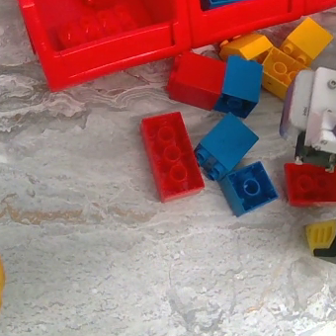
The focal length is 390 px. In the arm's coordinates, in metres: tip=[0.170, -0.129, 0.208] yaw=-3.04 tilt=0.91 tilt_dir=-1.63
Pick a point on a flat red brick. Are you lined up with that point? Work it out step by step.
Flat red brick: pixel (174, 154)
Going straight down, the gripper lands at: (136, 295)
Error right in the picture ≈ 0.021 m
Error up in the picture ≈ 0.098 m
Picture right, in the arm's axes = (cos(yaw), sin(yaw)) = (cos(-3.04), sin(-3.04)) = (-0.995, -0.101)
Picture up, in the arm's axes = (-sin(yaw), cos(yaw)) = (0.101, -0.995)
Move = error right × picture right + error up × picture up = 0.021 × (-0.995, -0.101) + 0.098 × (0.101, -0.995) = (-0.011, -0.100) m
Goal = tip + move = (0.170, -0.129) + (-0.011, -0.100) = (0.159, -0.229) m
Length of the move = √((-0.011)² + (-0.100)²) = 0.101 m
Lined up (within 0.02 m)? 0.101 ≥ 0.02, so no
